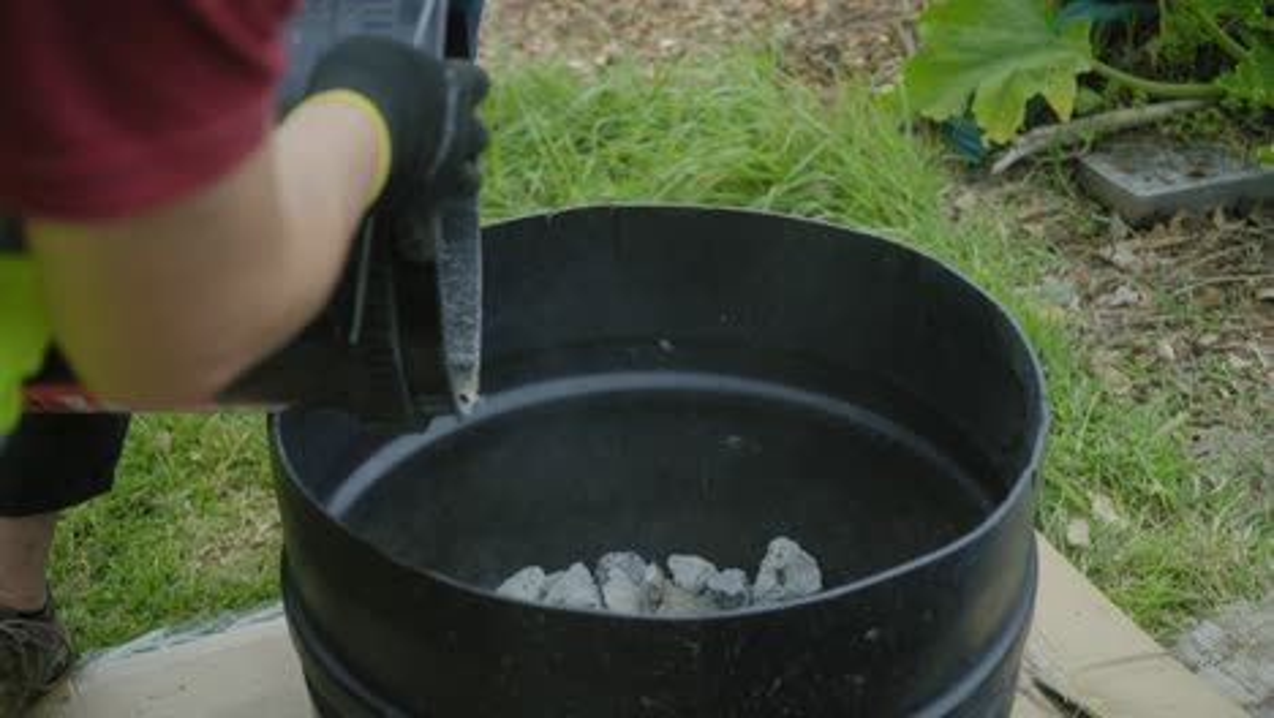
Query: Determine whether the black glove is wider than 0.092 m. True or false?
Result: True.
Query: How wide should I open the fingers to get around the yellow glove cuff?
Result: 0.07 m wide.
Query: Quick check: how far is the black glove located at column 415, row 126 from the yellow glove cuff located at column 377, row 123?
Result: About 0.05 m apart.
